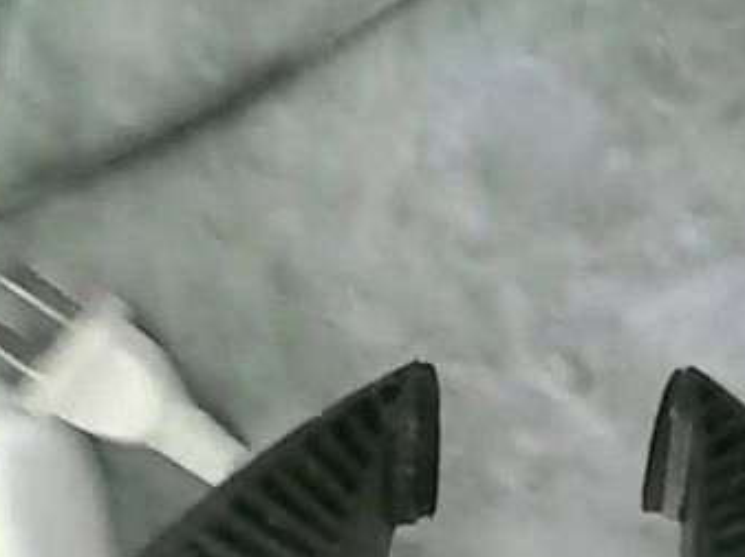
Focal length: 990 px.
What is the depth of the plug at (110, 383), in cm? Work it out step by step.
Actual span ≈ 2.2 cm
Endpoints: (91, 433), (134, 325)
Span in the image = √((134 − 91)² + (433 − 325)²) = 116 px
Depth = focal length × actual span / span in the image = 990 × 2.2 / 116 = 18.8 cm
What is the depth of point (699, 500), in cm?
10.8
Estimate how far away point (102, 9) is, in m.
0.162
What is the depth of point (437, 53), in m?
0.163
